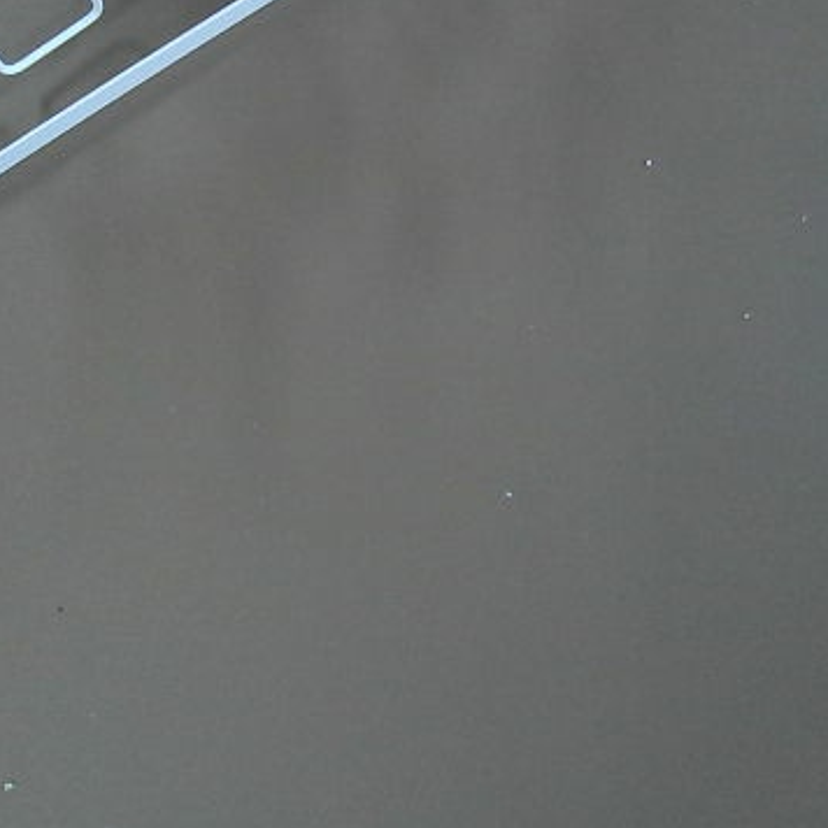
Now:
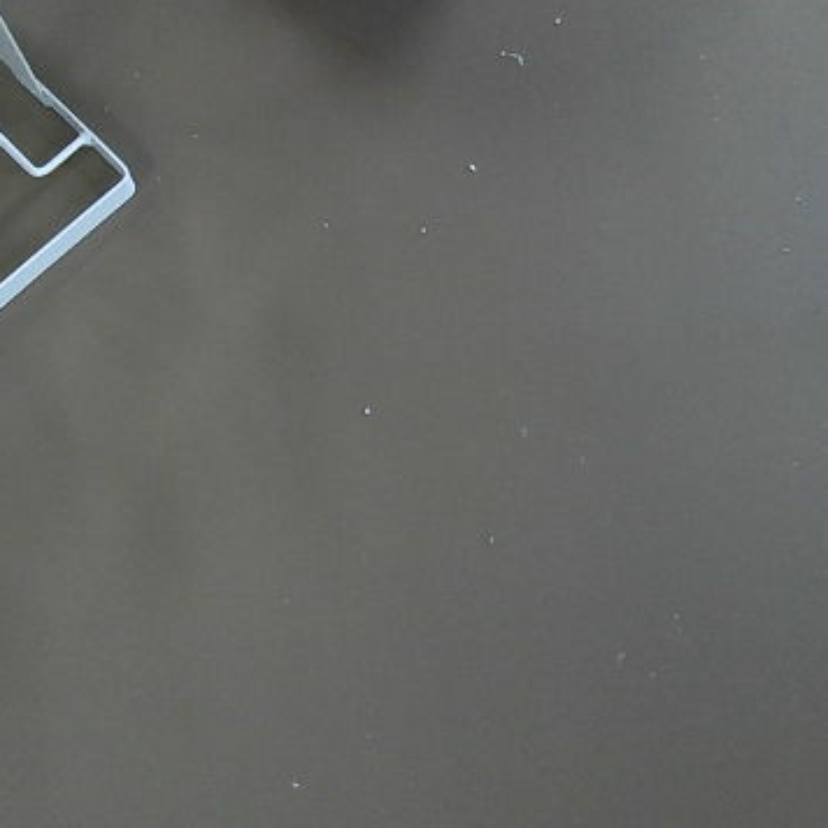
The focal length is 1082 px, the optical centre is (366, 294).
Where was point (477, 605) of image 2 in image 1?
[719, 374]
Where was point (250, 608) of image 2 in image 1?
[496, 325]
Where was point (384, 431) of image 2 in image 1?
[663, 187]
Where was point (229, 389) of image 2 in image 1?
[514, 112]
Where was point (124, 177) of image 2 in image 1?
out of view
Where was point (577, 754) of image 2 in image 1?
[785, 533]
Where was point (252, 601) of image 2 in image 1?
[500, 319]
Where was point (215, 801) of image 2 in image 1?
[431, 490]
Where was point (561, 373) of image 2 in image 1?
out of view
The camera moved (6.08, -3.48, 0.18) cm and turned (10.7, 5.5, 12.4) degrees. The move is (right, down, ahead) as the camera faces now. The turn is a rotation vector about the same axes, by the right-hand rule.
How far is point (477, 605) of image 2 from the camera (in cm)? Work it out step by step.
In image 1: (719, 374)
Lens distortion: small
Corrected for the turn = (719, 374) rotated by (-10.7, -5.5, -12.4) degrees = (646, 508)
Shift in x = 646 − 477 = 169 px
Pixels from centre = 646 − 366 = 280 px
Depth = (focal length × move right − pixels from centre × move ahead) ÷ shift = (1082 × 6.08 − 280 × 0.18) ÷ 169 = (6578.56 − 50.4) ÷ 169 = 6528.16 ÷ 169 = 38.6 cm
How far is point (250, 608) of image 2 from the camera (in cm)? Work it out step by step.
In image 1: (496, 325)
Lens distortion: small
Corrected for the turn = (496, 325) rotated by (-10.7, -5.5, -12.4) degrees = (419, 510)
Shift in x = 419 − 250 = 169 px
Pixels from centre = 419 − 366 = 53 px
Depth = (focal length × move right − pixels from centre × move ahead) ÷ shift = (1082 × 6.08 − 53 × 0.18) ÷ 169 = (6578.56 − 9.54) ÷ 169 = 6569.02 ÷ 169 = 38.9 cm
